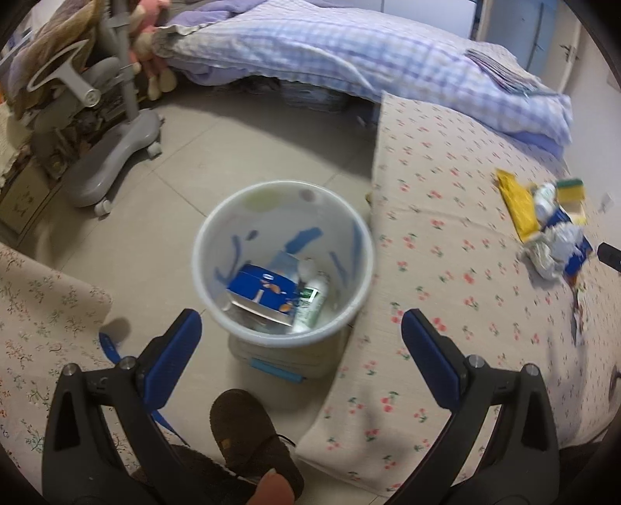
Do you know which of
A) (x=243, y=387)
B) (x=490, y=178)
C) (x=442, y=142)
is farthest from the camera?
(x=243, y=387)

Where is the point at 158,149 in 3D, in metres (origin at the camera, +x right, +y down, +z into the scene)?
(-0.578, -0.386, 0.788)

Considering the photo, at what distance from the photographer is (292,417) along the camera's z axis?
15.33 inches

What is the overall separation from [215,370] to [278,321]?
0.269 metres

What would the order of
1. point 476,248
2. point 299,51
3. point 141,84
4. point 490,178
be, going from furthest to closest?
point 141,84, point 299,51, point 490,178, point 476,248

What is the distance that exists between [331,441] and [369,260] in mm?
171

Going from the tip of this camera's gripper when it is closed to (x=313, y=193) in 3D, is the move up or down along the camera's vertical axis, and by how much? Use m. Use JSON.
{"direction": "up", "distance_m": 0.095}

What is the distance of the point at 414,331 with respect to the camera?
0.091 meters

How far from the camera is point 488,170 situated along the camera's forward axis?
274 mm

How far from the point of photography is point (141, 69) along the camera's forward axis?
2.771 ft

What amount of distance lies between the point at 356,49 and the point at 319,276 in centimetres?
56.1

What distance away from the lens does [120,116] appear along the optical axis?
945mm

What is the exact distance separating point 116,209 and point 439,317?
95.4 cm

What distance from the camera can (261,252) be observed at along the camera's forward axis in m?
0.369

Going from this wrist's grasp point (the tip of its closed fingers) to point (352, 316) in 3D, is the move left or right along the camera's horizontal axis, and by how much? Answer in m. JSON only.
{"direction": "right", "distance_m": 0.045}

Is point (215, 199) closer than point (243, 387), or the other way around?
point (243, 387)

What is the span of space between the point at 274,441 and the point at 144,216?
71.5cm

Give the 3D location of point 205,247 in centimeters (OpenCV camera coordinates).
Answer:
(-10.2, 0.3, 24.2)

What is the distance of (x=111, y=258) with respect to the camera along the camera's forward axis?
22.56 inches

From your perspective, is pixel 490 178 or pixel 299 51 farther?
pixel 299 51

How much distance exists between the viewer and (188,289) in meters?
0.530

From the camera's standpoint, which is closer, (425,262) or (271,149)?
(425,262)

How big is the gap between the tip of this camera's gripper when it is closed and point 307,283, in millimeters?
241

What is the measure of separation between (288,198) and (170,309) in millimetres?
425

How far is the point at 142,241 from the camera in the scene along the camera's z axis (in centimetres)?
60.0

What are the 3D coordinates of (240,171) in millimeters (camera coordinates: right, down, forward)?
(-192, -235, 722)

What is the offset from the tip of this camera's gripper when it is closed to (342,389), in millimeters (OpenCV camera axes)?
(35, 87, 42)
